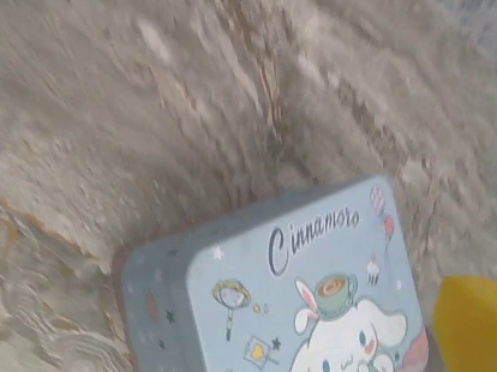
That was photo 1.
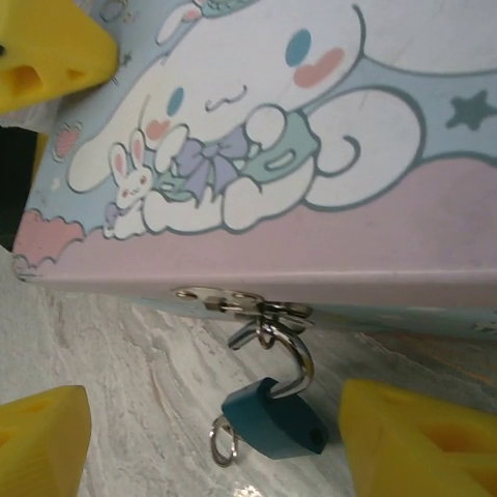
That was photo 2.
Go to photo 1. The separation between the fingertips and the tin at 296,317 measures 0.161 m.
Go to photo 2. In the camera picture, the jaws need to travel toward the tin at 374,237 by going up.
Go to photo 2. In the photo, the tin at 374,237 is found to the right of the gripper.
